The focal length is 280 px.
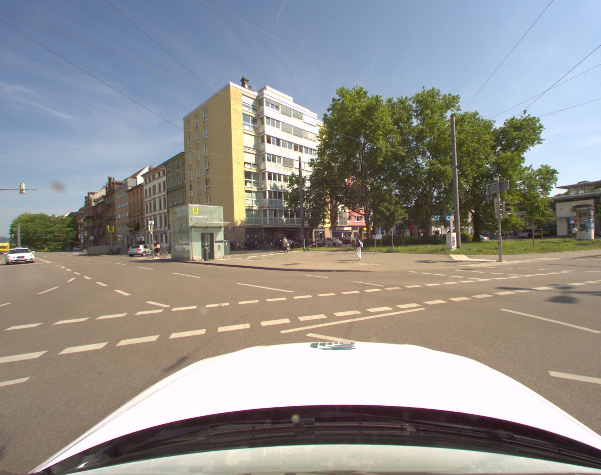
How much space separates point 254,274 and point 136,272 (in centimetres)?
690

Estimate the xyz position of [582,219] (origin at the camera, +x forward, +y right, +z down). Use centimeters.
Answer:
(2773, 3160, -197)

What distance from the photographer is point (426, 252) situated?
62.9 feet

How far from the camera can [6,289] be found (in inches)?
436

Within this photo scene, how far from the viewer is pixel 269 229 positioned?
140 ft

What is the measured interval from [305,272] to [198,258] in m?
12.7

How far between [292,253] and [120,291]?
16999 mm

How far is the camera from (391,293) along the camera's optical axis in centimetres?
684

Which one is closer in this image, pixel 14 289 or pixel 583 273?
pixel 583 273

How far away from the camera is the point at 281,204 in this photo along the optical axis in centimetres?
4262

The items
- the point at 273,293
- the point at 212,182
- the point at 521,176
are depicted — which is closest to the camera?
the point at 273,293

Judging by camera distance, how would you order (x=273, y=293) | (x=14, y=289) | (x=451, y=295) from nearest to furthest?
(x=451, y=295) < (x=273, y=293) < (x=14, y=289)

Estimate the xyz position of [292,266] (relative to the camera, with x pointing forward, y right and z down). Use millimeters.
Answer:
(14655, -375, 1491)

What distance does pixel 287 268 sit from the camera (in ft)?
45.5

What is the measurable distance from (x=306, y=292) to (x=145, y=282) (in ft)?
23.0

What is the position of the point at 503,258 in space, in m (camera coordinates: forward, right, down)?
(14.44, 11.45, 1.17)

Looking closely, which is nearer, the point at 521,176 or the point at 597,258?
the point at 597,258

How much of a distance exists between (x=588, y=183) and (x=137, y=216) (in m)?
97.8

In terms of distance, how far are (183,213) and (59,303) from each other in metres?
14.9

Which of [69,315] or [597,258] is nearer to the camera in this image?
[69,315]

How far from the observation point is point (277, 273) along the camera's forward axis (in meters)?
12.3

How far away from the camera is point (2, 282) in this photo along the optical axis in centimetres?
1335

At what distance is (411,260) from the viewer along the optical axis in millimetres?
15832
